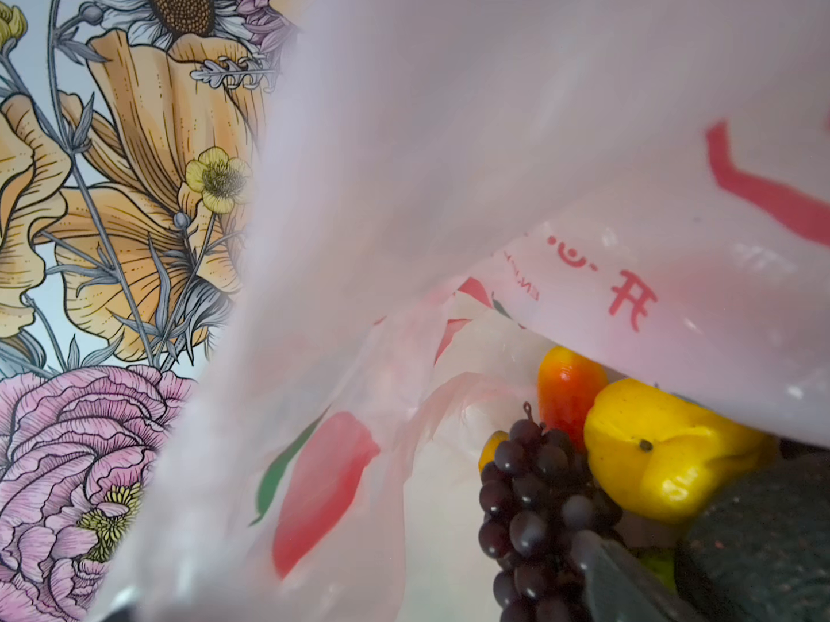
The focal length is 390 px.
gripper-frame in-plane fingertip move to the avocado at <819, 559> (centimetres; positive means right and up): [12.7, -2.1]
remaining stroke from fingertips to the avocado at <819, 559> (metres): 0.016
